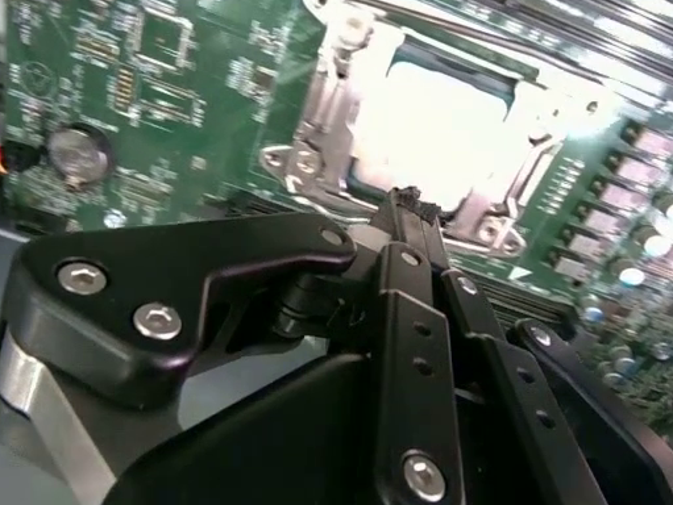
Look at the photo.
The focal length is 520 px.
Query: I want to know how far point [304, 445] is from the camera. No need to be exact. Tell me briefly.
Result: About 7 centimeters.
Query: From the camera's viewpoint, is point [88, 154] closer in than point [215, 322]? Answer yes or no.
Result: no
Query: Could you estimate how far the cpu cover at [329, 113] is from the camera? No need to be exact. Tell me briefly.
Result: I'd say 17 centimeters.
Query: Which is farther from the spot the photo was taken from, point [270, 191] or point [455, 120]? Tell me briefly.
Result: Looks like point [270, 191].
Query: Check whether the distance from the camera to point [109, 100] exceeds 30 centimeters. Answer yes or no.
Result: no
